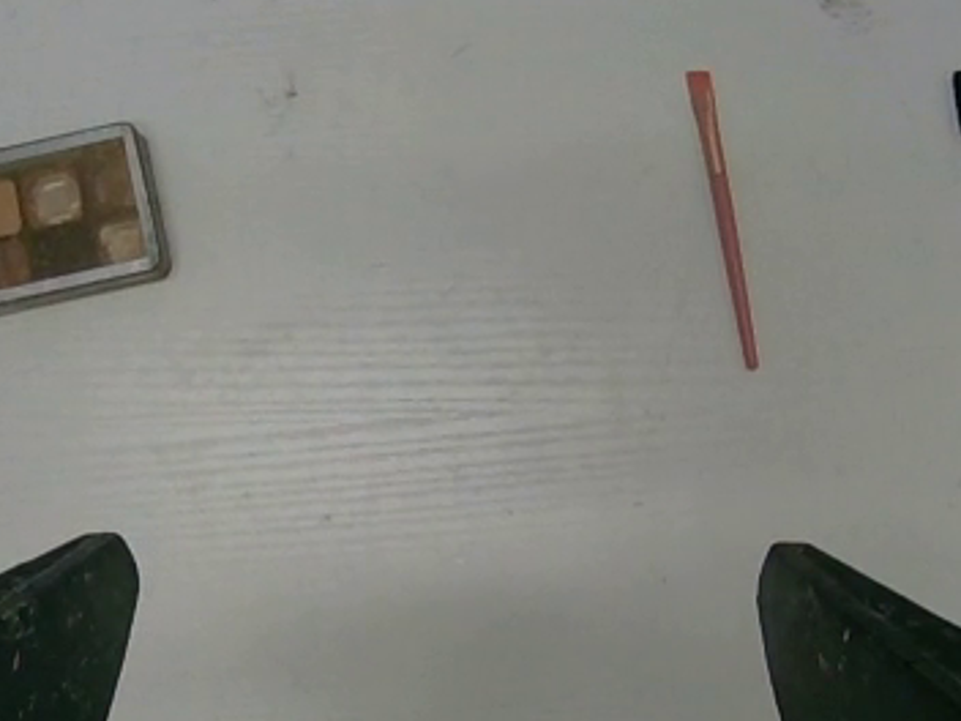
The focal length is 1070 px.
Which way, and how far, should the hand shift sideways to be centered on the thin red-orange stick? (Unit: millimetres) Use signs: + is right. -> +77
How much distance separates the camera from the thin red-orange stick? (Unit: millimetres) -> 362
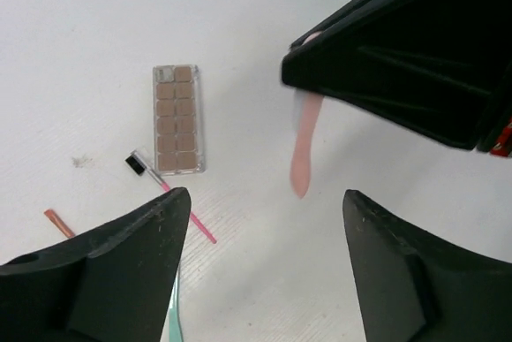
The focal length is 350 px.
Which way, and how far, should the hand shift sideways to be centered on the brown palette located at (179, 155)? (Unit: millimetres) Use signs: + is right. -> -102
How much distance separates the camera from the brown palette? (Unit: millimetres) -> 371
